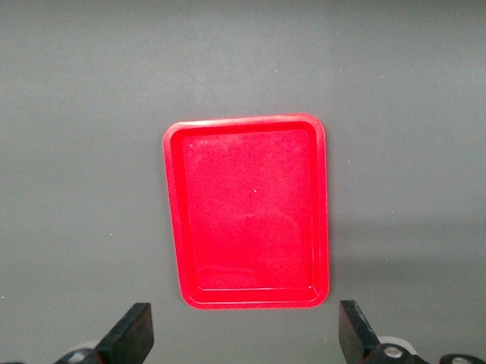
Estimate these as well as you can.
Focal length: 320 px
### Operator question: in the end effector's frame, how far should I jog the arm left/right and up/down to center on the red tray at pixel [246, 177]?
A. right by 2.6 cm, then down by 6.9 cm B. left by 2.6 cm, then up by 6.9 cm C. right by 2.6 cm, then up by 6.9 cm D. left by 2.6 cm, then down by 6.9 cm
B

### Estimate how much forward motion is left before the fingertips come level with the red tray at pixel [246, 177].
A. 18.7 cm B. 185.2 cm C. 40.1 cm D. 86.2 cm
C

